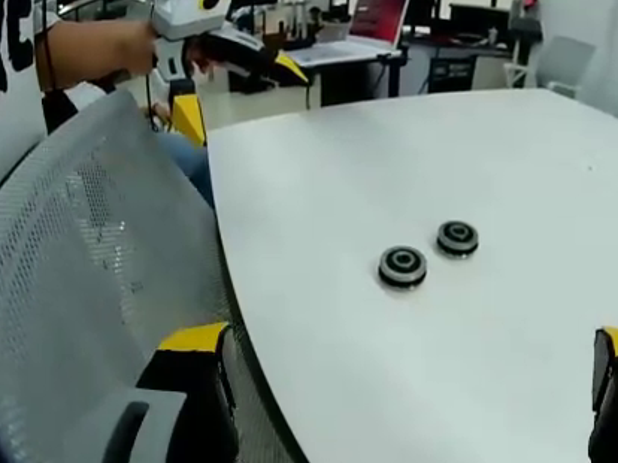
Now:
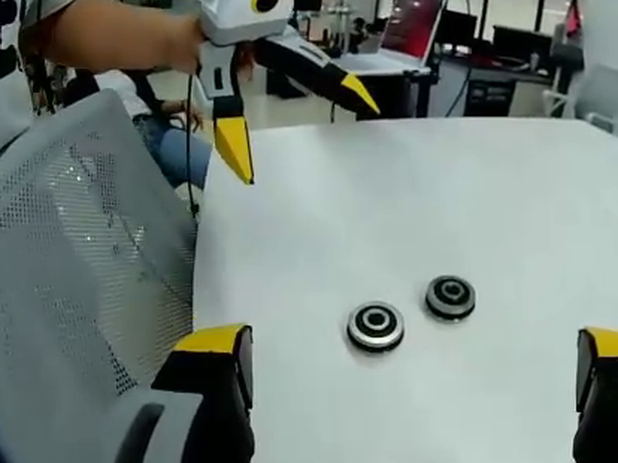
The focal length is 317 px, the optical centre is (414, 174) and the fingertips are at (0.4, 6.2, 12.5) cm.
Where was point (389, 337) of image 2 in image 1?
[416, 273]
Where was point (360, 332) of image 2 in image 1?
[391, 270]
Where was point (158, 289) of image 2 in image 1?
[189, 272]
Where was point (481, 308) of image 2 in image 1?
[484, 245]
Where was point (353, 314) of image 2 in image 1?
[382, 257]
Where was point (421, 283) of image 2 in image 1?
[431, 228]
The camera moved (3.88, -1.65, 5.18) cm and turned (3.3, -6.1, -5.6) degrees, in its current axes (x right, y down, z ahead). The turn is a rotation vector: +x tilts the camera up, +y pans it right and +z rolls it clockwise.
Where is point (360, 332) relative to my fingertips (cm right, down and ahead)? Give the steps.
In image 1: (391, 270)
Lens distortion: too large to triangulate
Depth ~ 20.5 cm
Right of the camera ~ -3.9 cm
Down from the camera ~ 11.3 cm
From the fingertips = (right, down, depth) - fingertips = (-3.9, 11.3, 20.5) - (0.4, 6.2, 12.5) = (-4.3, 5.1, 8.0) cm
Between the fingers? no
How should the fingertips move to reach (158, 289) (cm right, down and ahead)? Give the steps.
In image 1: (189, 272)
Lens distortion: too large to triangulate
Depth ~ 19.1 cm
Right of the camera ~ -21.8 cm
Down from the camera ~ 9.7 cm
From the fingertips = (right, down, depth) - fingertips = (-21.8, 9.7, 19.1) - (0.4, 6.2, 12.5) = (-22.2, 3.5, 6.6) cm
Between the fingers? no
